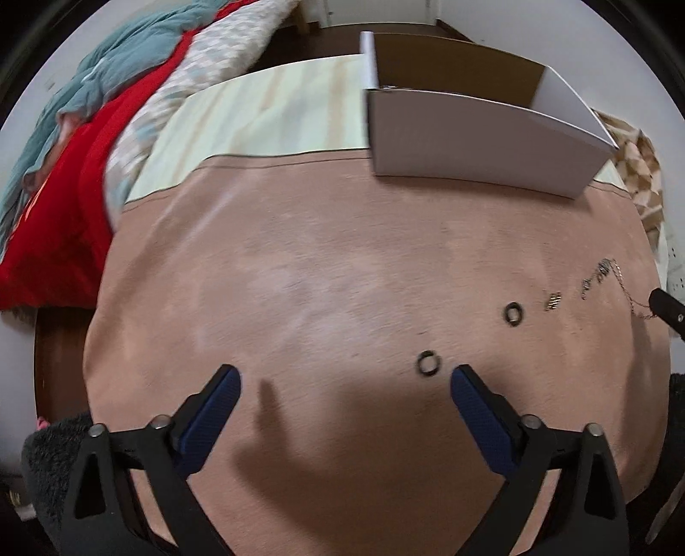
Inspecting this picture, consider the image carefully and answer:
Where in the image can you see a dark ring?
(429,363)

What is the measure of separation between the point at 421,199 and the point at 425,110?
0.062m

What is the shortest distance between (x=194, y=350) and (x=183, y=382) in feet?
0.076

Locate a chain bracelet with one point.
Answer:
[600,276]

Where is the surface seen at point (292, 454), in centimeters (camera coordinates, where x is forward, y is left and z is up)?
(12.2, 2.8, -9.0)

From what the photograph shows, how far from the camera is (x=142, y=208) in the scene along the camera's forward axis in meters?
0.192

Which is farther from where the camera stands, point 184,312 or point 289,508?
point 184,312

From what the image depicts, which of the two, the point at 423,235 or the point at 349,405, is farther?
the point at 423,235

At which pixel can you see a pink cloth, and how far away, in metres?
(343, 278), 0.150 metres

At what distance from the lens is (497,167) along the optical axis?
142mm

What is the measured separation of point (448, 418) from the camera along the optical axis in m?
0.120

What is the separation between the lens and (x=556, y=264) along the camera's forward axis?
138mm

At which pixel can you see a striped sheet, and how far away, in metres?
(266,111), 0.204 metres

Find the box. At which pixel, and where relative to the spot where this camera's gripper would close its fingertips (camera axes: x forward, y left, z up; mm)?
[484,141], offset (-7, -85, 125)

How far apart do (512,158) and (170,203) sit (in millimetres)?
260

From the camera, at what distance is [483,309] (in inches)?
5.35

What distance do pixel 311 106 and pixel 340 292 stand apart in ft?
0.598

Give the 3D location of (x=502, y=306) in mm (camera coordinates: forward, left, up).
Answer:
(135, -93, -9)

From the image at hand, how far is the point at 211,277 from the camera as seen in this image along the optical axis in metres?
0.159

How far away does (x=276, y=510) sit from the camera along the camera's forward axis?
0.111 meters

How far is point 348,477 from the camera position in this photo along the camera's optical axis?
0.116 metres
